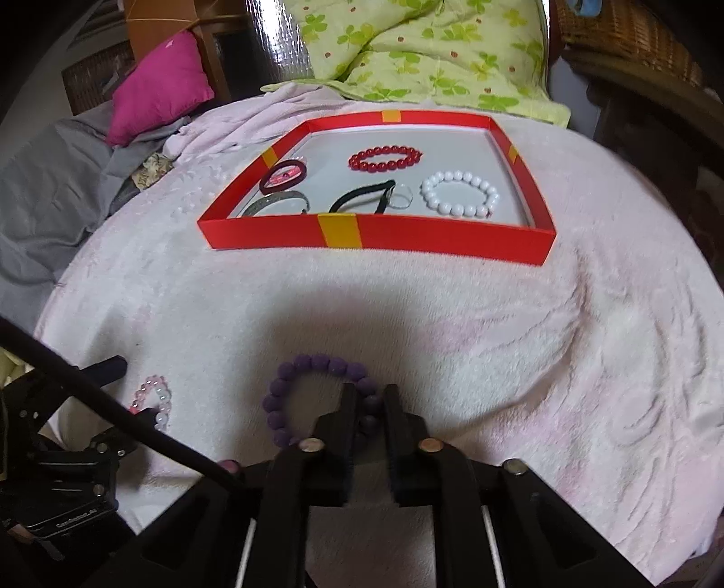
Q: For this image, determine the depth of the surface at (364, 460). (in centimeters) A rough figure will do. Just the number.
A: 11
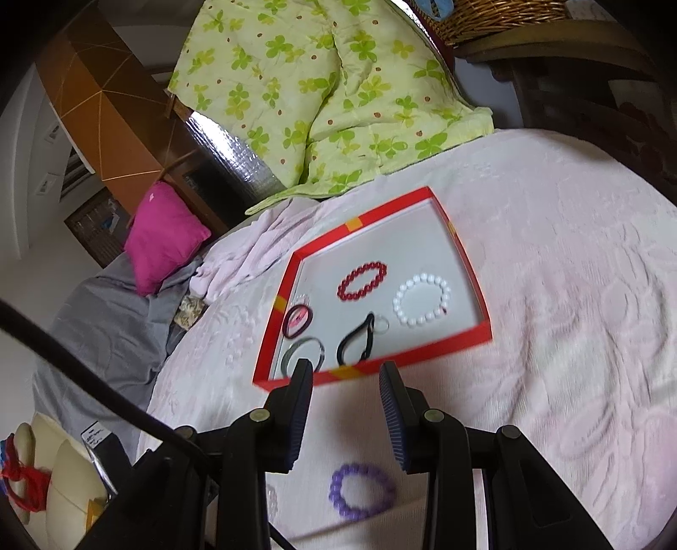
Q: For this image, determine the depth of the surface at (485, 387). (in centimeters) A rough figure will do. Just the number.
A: 18
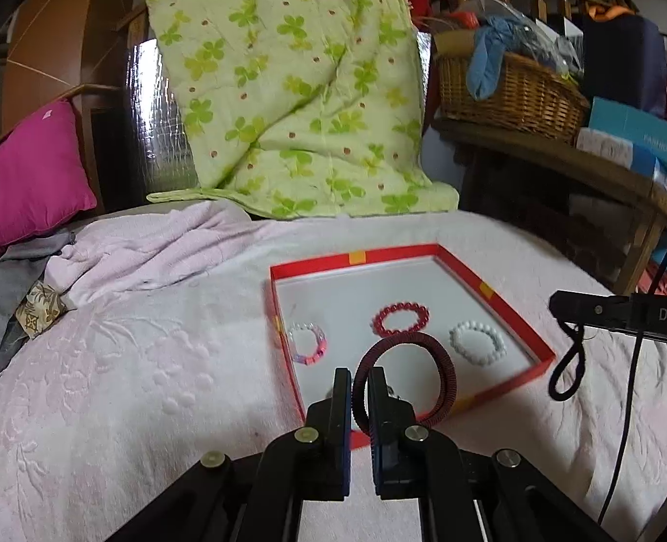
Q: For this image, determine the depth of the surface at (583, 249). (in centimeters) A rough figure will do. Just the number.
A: 69
